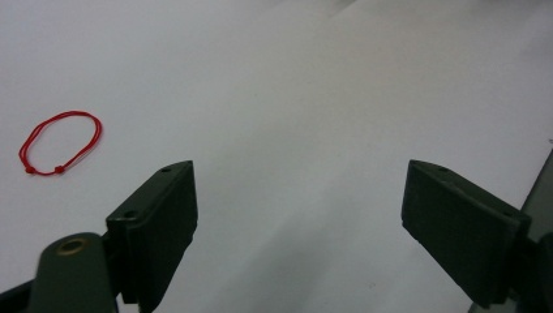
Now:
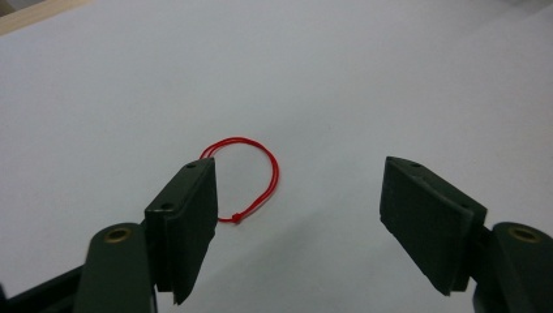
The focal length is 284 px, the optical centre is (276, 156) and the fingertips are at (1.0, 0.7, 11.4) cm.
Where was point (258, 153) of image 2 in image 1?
[87, 120]
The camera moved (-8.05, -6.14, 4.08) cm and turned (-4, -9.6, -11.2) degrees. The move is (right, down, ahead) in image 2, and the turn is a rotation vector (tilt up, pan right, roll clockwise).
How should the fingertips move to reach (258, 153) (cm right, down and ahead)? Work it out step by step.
Same point in image 1: (87, 120)
Lens distortion: small
Corrected for the turn = (87, 120) rotated by (4, 9.6, 11.2) degrees = (158, 75)
Parallax in x = 158 - 258 = -100 px
Pixels from centre = 158 - 276 = -118 px
Depth = (focal length × move right - pixels from centre × move ahead) / parallax = (284 × (-8.05) - (-118) × 4.08) / (-100) = (-2286.2 - (-481.44)) / (-100) = -1804.76 / (-100) = 18.0 cm
Right of the camera = (x - centre x) × depth / focal length = (258 - 276) × 18.0 / 284 = -1.1 cm
Down from the camera = (y - centre y) × depth / focal length = (153 - 156) × 18.0 / 284 = -0.2 cm
Offset = (right, down, depth) - fingertips = (-1.1, -0.2, 18.0) - (1.0, 0.7, 11.4) = (-2.1, -0.9, 6.6) cm
Would the fingertips close on that exact spot? no
